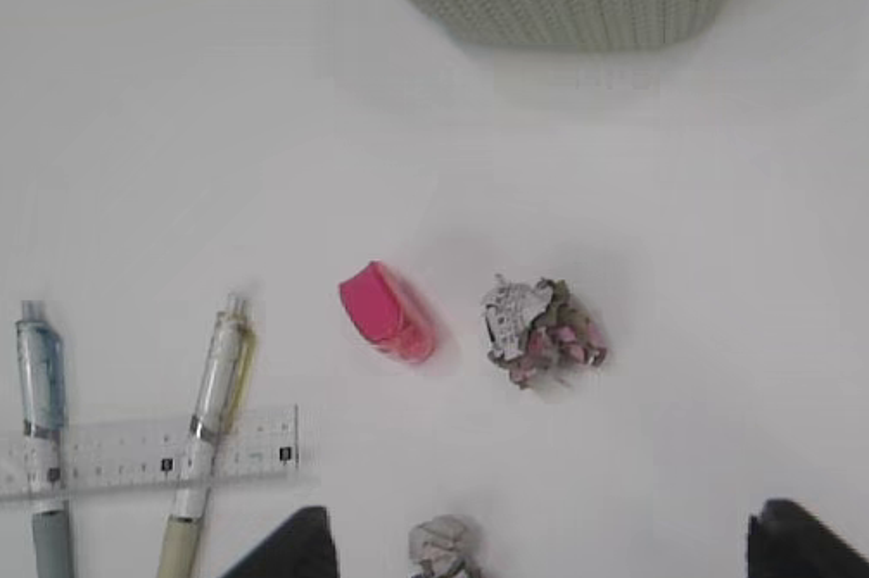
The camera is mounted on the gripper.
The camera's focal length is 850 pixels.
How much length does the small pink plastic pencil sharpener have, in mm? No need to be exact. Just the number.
42
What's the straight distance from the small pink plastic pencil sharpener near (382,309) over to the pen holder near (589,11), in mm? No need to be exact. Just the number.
128
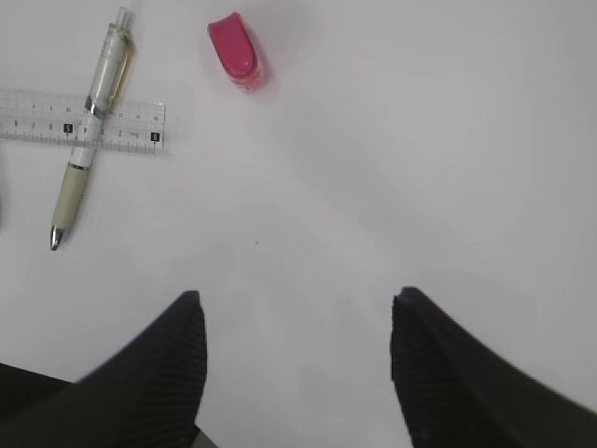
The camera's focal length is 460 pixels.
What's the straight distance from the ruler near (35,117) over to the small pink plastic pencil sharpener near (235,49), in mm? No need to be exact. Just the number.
126
